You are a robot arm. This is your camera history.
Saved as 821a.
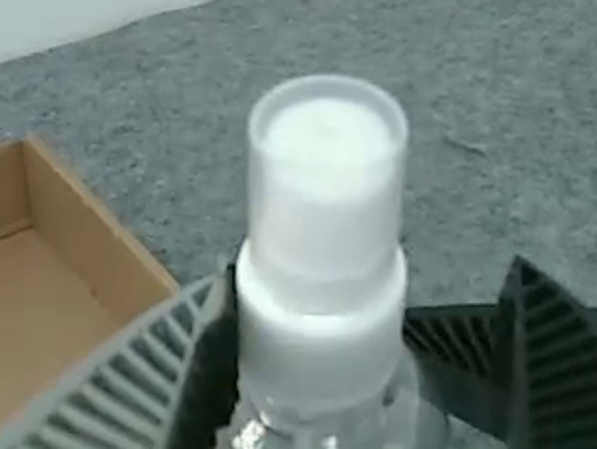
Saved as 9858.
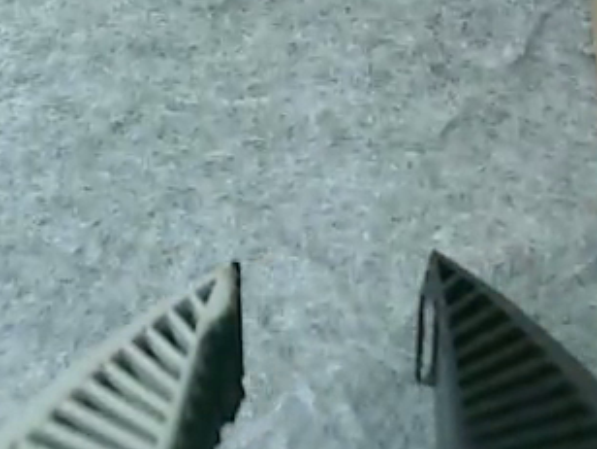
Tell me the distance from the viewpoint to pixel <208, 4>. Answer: The distance from the camera to pixel <208, 4> comes out to 27.8cm.
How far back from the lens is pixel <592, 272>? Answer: Pixel <592, 272> appears at a camera distance of 21.9cm.
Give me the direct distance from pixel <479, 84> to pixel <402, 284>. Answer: A straight line from pixel <479, 84> to pixel <402, 284> would be 6.9cm long.
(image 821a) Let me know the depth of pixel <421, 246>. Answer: Pixel <421, 246> appears at a camera distance of 41.1cm.
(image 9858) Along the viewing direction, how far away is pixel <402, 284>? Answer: Pixel <402, 284> is at a depth of 22.2cm.
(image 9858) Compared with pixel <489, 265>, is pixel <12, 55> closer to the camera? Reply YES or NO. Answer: NO
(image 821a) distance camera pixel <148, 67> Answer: Pixel <148, 67> sits 51.8cm from the camera.
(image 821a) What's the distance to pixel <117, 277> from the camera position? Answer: Measured from the camera, pixel <117, 277> is 34.6cm away.
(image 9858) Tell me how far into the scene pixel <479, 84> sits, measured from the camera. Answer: The camera sees pixel <479, 84> at a depth of 25.3cm.
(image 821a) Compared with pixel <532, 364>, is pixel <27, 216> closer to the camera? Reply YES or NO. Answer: NO
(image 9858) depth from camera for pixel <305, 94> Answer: The distance between the lens and pixel <305, 94> is 25.7cm.
